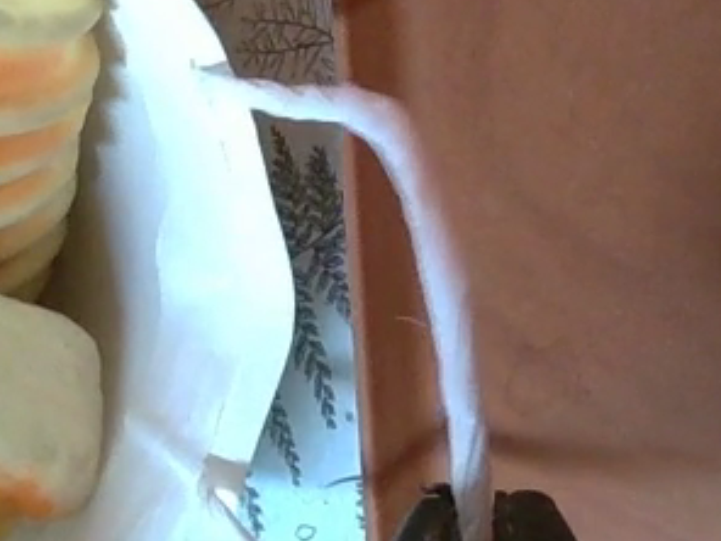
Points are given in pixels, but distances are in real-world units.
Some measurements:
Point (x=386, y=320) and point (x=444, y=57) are 4.5 cm apart.
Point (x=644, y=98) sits 12.7 cm from the camera.
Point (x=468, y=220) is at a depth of 15.3 cm.
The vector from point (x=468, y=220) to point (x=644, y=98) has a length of 3.7 cm.
